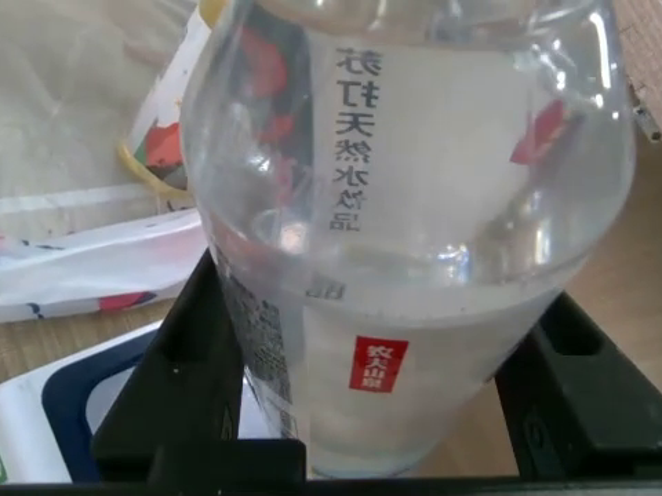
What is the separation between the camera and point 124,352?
0.18 m

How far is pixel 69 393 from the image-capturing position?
0.17 m

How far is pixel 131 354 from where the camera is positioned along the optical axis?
18.3cm

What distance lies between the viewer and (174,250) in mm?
230

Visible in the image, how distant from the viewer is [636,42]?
0.747 feet

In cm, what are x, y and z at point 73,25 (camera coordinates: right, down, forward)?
(-17.5, -15.2, 29.9)

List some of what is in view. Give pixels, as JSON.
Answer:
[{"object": "barcode scanner", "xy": [58, 414]}, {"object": "clear water bottle", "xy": [410, 221]}]

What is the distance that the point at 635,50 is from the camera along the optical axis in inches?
9.00

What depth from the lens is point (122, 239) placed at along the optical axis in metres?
0.21

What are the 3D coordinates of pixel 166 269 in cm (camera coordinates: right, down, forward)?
(-8.4, 1.1, 22.7)

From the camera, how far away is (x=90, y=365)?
0.568ft
